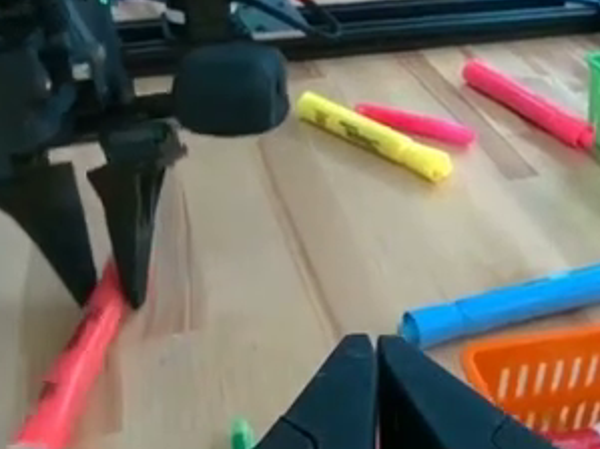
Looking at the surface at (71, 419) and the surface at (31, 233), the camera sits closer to the surface at (71, 419).
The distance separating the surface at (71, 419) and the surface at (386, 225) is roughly 19.4 cm.
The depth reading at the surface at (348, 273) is 33.7 cm.
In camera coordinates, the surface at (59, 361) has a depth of 27.6 cm.
